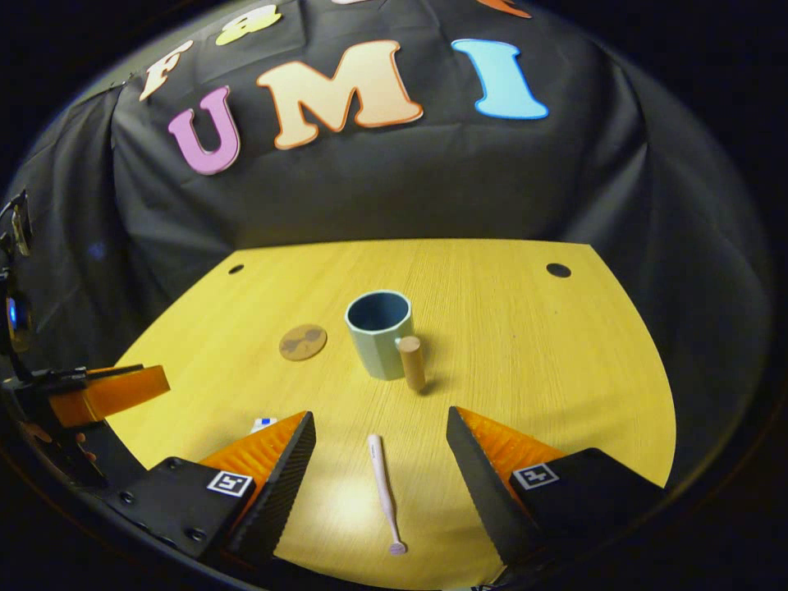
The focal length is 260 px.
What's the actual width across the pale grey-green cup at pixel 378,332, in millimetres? Somewhere near 61 mm.
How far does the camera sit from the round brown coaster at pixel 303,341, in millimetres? Looks like 396 mm.
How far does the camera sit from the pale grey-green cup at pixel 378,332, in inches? It's about 10.1 in away.
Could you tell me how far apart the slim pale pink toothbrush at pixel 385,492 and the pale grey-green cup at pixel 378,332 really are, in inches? ~7.3 in
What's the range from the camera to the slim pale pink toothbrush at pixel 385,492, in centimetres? The slim pale pink toothbrush at pixel 385,492 sits about 18.9 cm away.
